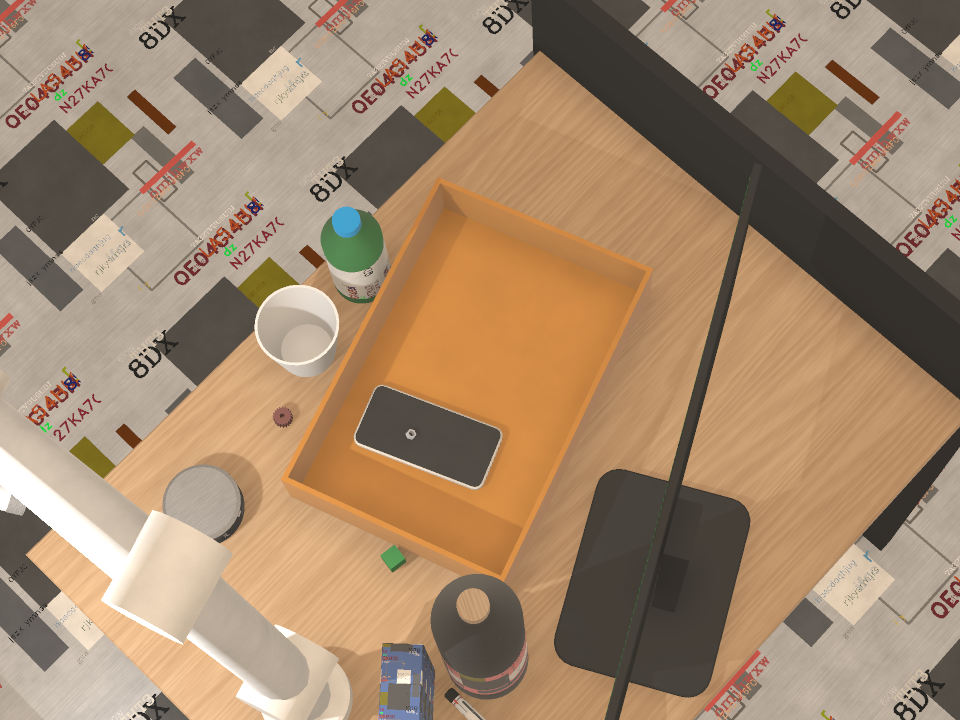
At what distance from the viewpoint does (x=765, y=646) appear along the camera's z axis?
107.37 inches

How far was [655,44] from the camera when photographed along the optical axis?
9.911ft

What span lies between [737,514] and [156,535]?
2.583 feet

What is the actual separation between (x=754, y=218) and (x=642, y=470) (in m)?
0.312

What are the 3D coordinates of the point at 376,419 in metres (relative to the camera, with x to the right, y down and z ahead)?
(-0.114, 0.065, 2.110)

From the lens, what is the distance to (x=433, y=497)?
6.855 feet

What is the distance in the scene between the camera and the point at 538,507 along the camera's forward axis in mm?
2007

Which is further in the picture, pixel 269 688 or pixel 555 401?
pixel 555 401

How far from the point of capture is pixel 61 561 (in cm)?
208.9

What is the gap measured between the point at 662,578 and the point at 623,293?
393 millimetres

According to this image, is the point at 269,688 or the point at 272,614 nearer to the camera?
the point at 269,688

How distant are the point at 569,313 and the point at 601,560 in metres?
0.284

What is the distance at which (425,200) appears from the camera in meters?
2.199

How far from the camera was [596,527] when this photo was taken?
6.772ft

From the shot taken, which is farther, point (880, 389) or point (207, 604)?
point (880, 389)

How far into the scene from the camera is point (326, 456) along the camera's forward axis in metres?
2.109

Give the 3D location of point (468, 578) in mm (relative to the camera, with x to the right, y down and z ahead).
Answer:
(-11, 207, 1816)
